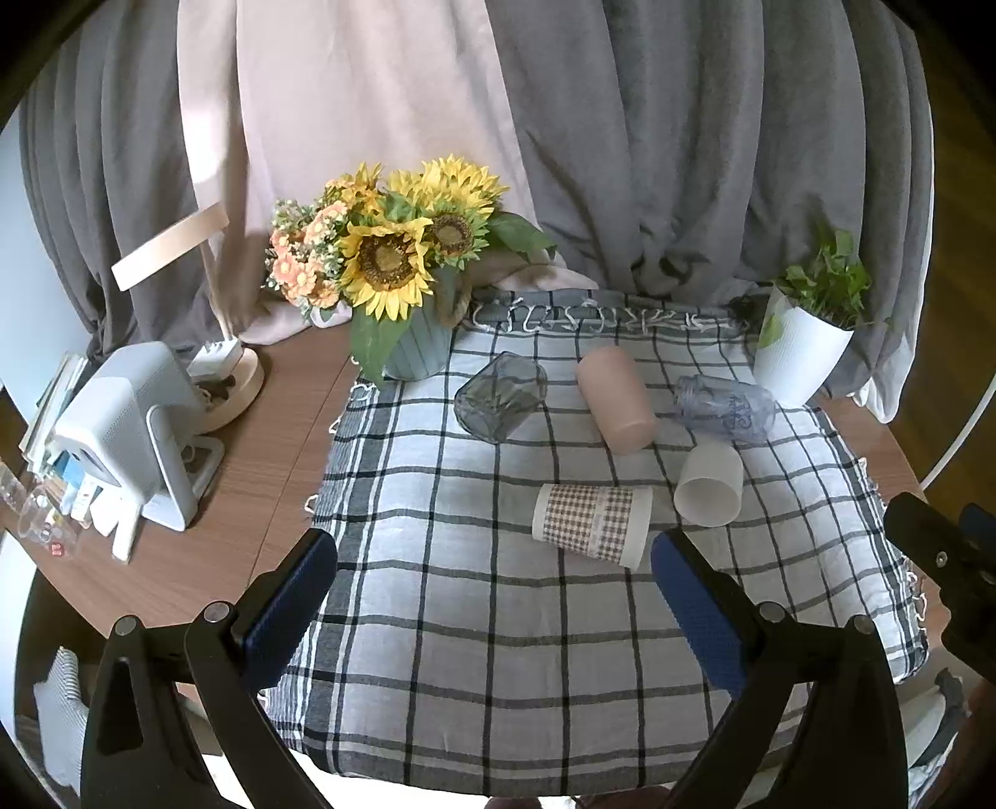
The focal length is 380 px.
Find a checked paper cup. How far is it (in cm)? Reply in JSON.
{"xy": [592, 524], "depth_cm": 28.6}
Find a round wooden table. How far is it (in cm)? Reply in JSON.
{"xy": [206, 548], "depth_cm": 32.4}
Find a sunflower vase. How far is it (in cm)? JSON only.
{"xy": [414, 349], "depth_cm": 45.5}
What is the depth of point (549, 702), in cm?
23.3
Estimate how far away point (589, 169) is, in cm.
41.0
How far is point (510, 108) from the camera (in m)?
0.415
